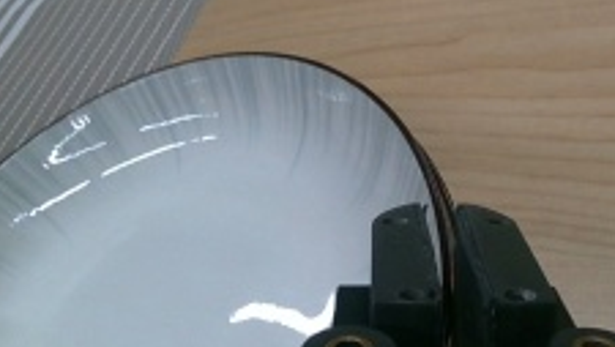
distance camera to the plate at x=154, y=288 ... 20cm.
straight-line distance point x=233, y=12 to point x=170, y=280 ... 16cm.
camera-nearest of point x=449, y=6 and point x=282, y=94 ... Point x=282, y=94.
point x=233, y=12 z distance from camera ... 30cm.
